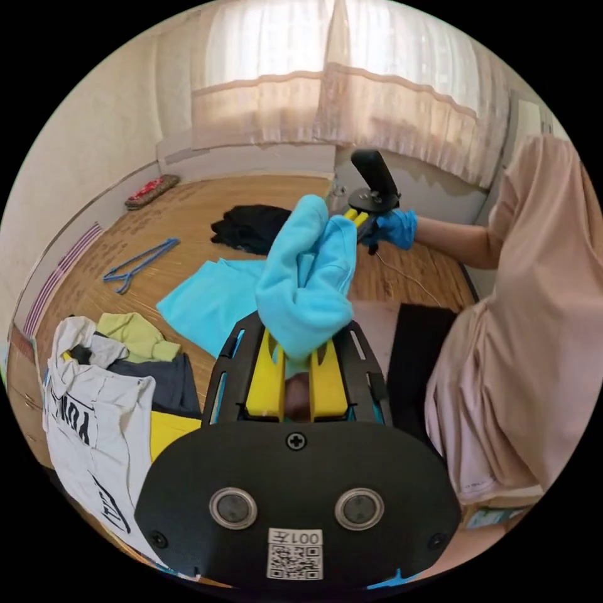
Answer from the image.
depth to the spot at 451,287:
123 centimeters
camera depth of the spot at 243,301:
40 centimeters
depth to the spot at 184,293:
41 centimeters
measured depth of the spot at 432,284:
122 centimeters
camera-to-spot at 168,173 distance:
123 centimeters
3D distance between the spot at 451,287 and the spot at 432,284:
25 centimeters
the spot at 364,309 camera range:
35 centimeters
